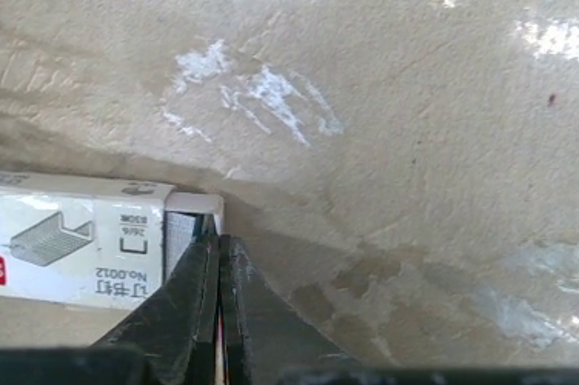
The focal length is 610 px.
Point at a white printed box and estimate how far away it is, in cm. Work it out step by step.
Location: (62, 237)
Opposite edges: (80, 304), (91, 179)
Size in pixels = sqrt((91 - 80)**2 + (304 - 179)**2) = 125 px
True size ~ 3.2 cm
Distance from the camera = focal length * true size / size in pixels = 610 * 3.2 / 125 = 15.6 cm
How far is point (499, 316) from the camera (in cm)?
14.3
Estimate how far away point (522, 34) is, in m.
0.130
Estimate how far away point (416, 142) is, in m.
0.141
